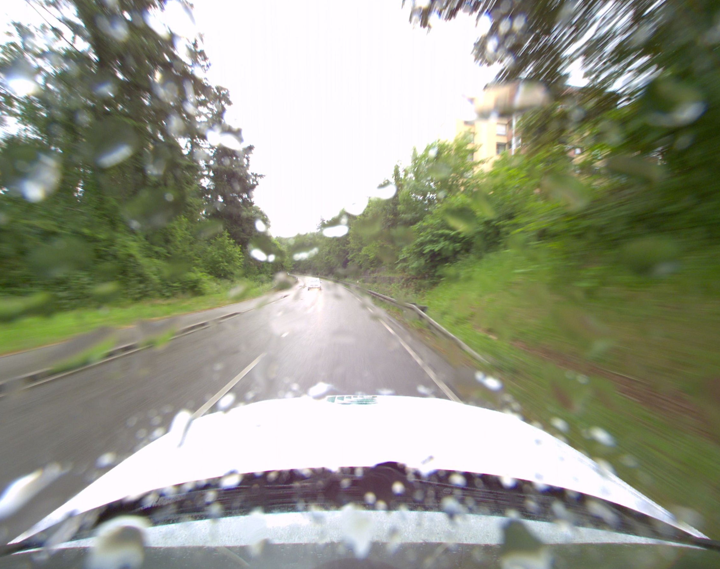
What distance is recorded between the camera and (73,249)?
14961mm

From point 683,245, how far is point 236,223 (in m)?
48.7

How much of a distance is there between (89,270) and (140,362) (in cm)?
1286

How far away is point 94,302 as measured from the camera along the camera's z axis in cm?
1407

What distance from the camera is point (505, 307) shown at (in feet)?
27.3

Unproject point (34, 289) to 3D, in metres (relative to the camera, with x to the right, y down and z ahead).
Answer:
(-12.80, 0.18, 11.70)

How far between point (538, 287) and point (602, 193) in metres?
3.99

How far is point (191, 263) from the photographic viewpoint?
85.1 feet

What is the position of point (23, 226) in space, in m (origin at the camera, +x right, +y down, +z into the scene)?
(-13.34, -2.26, 11.71)

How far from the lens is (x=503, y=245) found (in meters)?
12.5

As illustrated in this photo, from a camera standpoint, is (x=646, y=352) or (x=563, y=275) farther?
(x=563, y=275)

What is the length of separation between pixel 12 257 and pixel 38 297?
1.98 meters

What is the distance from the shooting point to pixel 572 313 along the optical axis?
629 cm

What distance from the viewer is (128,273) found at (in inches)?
626

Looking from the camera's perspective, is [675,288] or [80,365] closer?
[675,288]

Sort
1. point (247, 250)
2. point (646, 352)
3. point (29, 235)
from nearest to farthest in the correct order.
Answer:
point (646, 352) → point (29, 235) → point (247, 250)

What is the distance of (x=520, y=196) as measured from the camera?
1276 cm

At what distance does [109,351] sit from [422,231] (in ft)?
51.8

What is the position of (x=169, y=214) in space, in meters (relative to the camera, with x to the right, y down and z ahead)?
(-16.71, -6.01, 26.35)

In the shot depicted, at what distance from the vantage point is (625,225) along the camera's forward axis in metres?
6.53

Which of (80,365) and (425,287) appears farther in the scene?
(425,287)

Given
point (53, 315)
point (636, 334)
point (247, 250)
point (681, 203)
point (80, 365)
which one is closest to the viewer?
point (636, 334)

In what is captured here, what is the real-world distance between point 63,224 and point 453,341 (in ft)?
62.6
